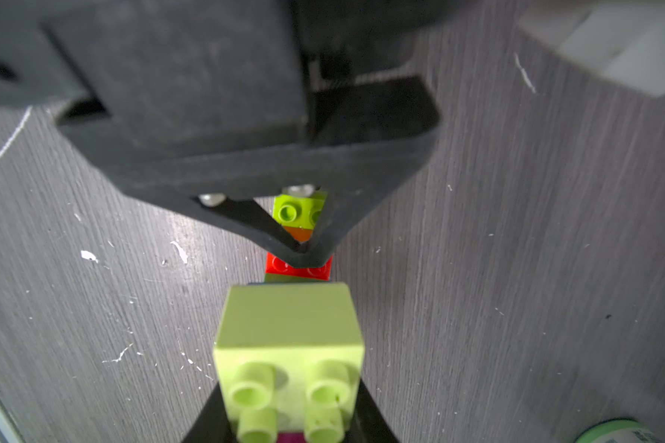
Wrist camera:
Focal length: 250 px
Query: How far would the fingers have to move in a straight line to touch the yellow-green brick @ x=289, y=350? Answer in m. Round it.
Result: about 0.05 meters
